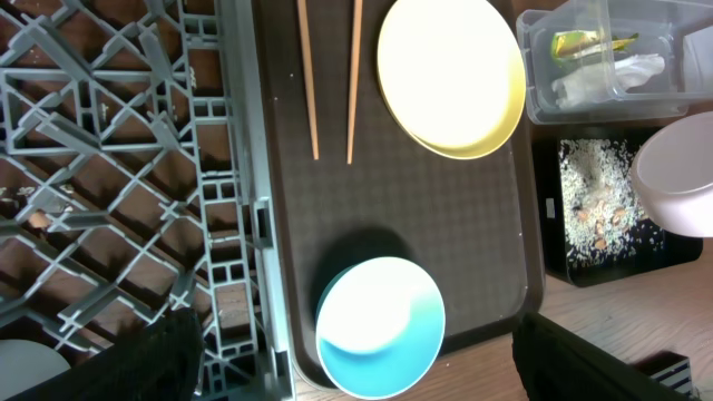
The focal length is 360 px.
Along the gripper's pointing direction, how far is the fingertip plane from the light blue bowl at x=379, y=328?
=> 19.0cm
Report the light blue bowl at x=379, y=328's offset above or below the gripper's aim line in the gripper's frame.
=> 19.2cm down
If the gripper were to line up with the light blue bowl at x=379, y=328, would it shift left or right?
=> right
